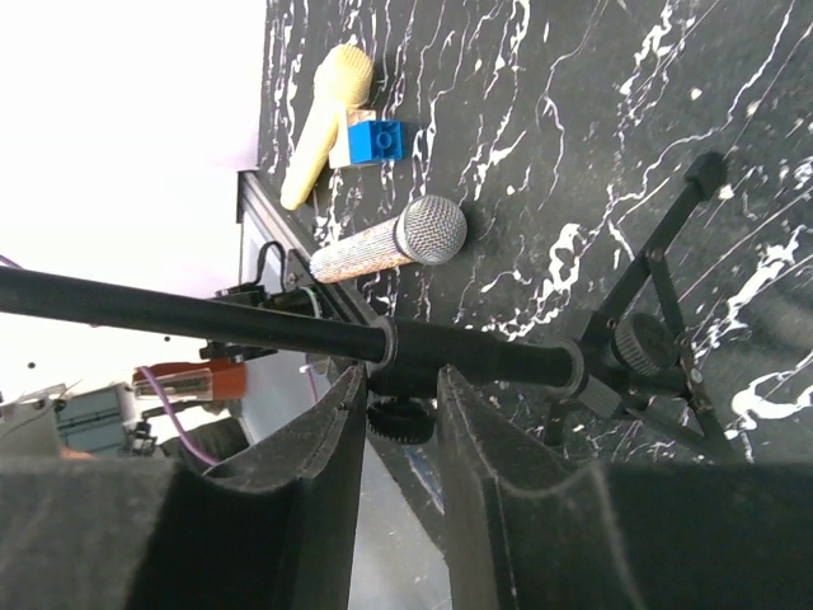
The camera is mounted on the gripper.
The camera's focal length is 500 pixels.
Tapping the round knob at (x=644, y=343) on its right side as the camera sees it: will that move the round knob away from the microphone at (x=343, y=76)?
No.
If one person said the round knob is left of the microphone and another said the microphone is left of the round knob, which claim would be wrong, the first claim or the second claim?
The first claim.
To touch the microphone, would the camera have to travel farther than the round knob is from it?
Yes.
